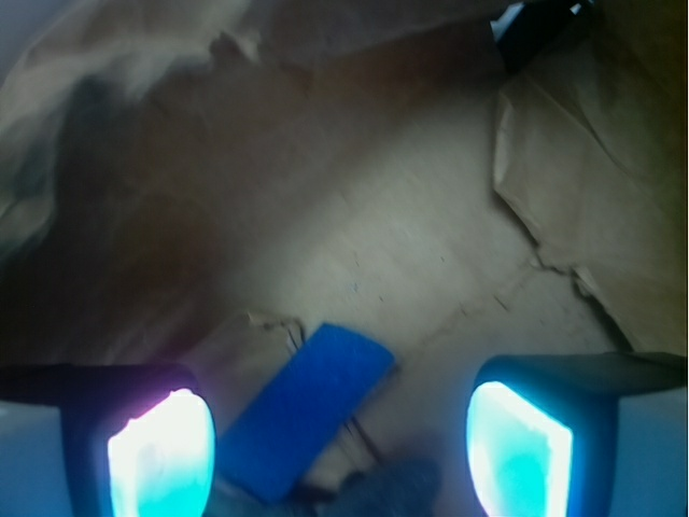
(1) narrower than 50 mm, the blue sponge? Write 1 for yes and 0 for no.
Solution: 1
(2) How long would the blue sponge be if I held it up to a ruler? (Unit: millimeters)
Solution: 69 mm
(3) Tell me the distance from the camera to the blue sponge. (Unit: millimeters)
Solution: 123 mm
